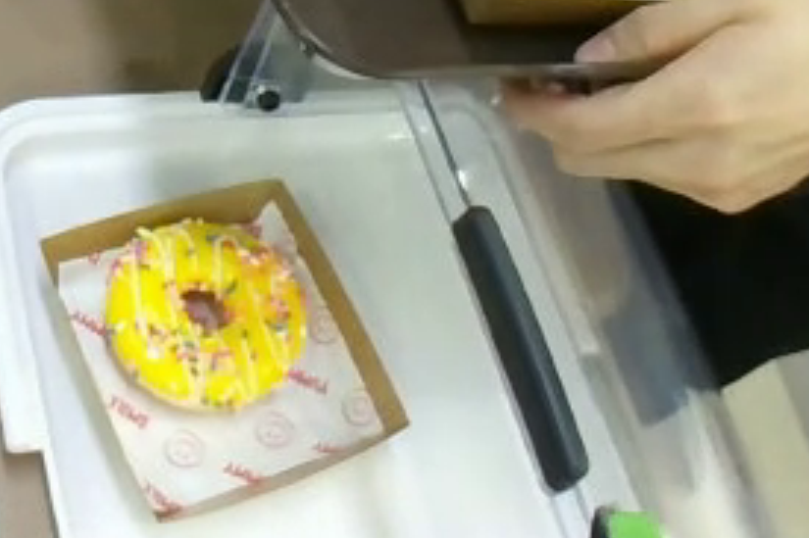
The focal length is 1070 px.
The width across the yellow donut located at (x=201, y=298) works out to 3.7 inches.
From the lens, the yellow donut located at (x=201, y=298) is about 19.2 inches away.
